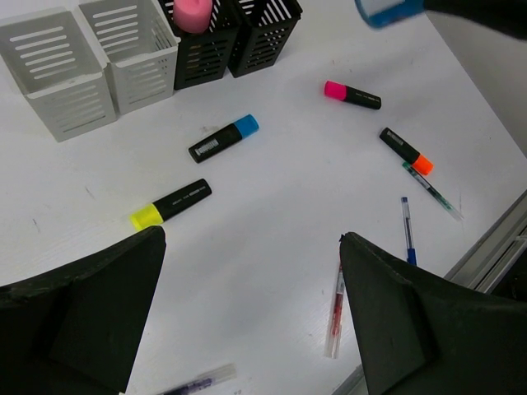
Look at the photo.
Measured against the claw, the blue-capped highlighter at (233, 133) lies left.
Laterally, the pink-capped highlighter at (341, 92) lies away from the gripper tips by 13.0 centimetres right.
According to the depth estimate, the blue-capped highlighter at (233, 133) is 44.7 centimetres from the camera.
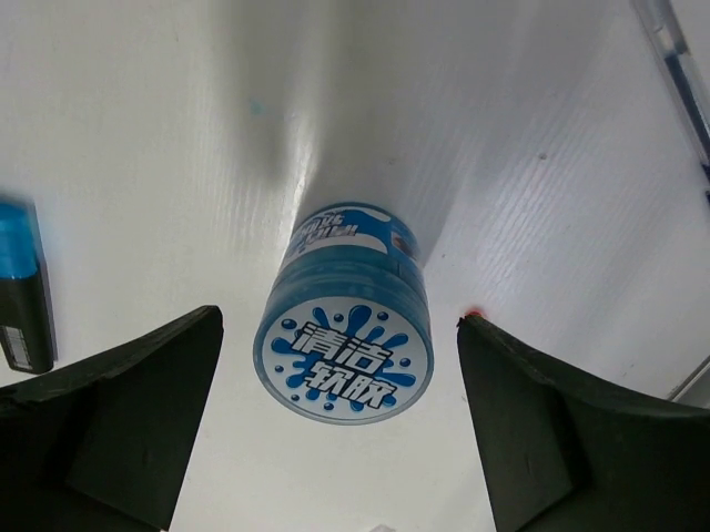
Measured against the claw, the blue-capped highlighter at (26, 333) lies left.
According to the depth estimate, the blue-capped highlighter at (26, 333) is 23.0 centimetres from the camera.
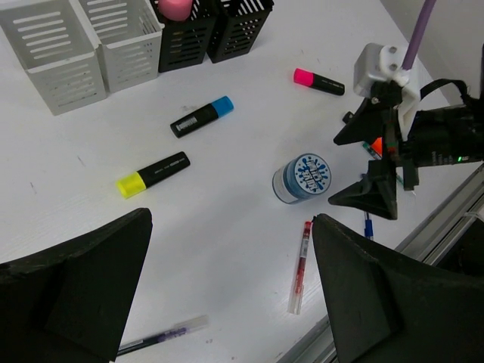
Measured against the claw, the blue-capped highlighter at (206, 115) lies left.
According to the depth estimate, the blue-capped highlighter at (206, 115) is 45.7 centimetres from the camera.
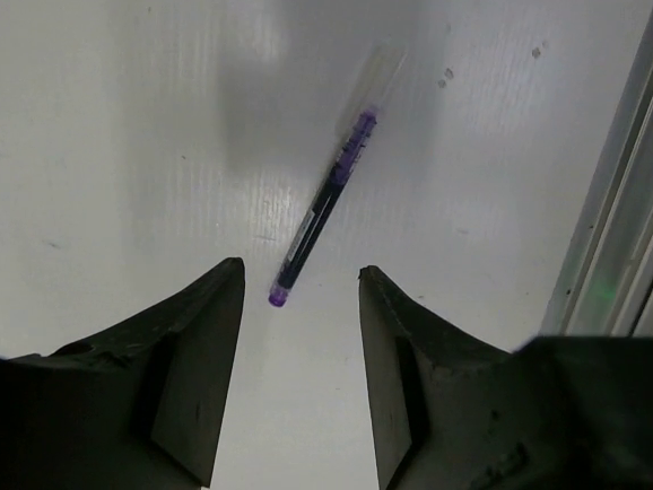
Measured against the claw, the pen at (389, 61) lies right.
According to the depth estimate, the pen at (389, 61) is 19.6 centimetres from the camera.
